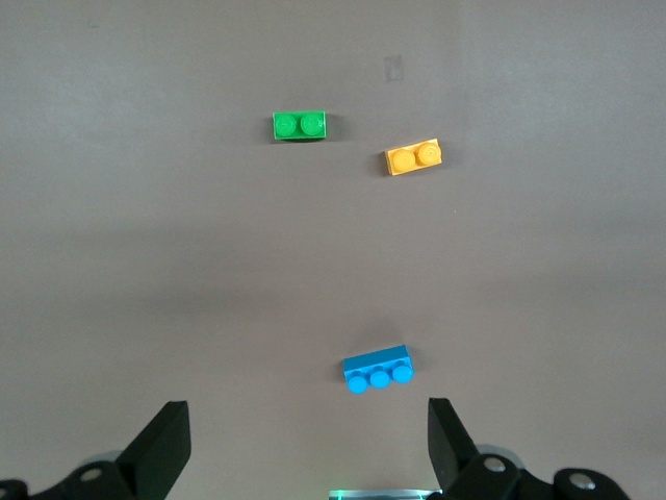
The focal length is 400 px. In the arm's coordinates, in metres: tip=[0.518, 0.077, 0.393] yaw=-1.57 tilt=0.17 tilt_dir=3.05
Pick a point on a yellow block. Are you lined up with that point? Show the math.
Yellow block: pixel (414, 156)
Going straight down, the gripper lands at: (332, 226)
Gap right in the image ≈ 0.101 m
Gap up in the image ≈ 0.091 m
Image right, in the arm's axes = (cos(yaw), sin(yaw)) = (cos(-1.57), sin(-1.57)) = (0.001, -1.000)
Image up, in the arm's axes = (-sin(yaw), cos(yaw)) = (1.000, 0.001)
Move = gap right × image right + gap up × image up = 0.101 × (0.001, -1.000) + 0.091 × (1.000, 0.001) = (0.091, -0.101) m
Target = tip + move = (0.518, 0.077) + (0.091, -0.101) = (0.609, -0.024) m
Distance to move = √(0.091² + (-0.101)²) = 0.136 m
Lined up (within 0.02 m)? 0.136 ≥ 0.02, so no
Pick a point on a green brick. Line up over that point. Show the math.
Green brick: pixel (289, 125)
Going straight down, the gripper lands at: (332, 226)
Gap right in the image ≈ -0.047 m
Gap up in the image ≈ 0.129 m
Image right, in the arm's axes = (cos(yaw), sin(yaw)) = (cos(-1.57), sin(-1.57)) = (0.001, -1.000)
Image up, in the arm's axes = (-sin(yaw), cos(yaw)) = (1.000, 0.001)
Move = gap right × image right + gap up × image up = -0.047 × (0.001, -1.000) + 0.129 × (1.000, 0.001) = (0.129, 0.047) m
Target = tip + move = (0.518, 0.077) + (0.129, 0.047) = (0.647, 0.124) m
Distance to move = √(0.129² + 0.047²) = 0.137 m
Already lined up (within 0.02 m)? 0.137 ≥ 0.02, so no
